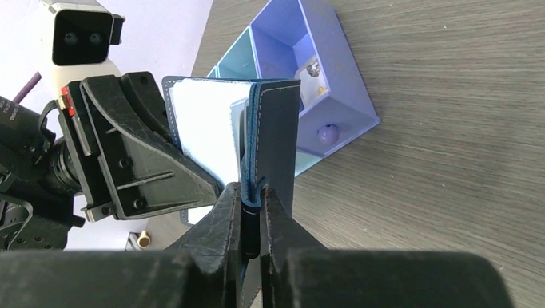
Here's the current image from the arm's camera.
Along the camera's viewing axis, the point at (70,96) is 22 centimetres out.
In this image, the depth of the point at (233,13) is roughly 61 centimetres.
The real-world distance between the point at (33,148) and the point at (70,96) is approximately 9 centimetres.
How much farther the point at (198,53) is than the point at (33,148) from the camera: 43 centimetres.
Relative to the camera, the point at (515,25) sits at a depth of 25 centimetres.
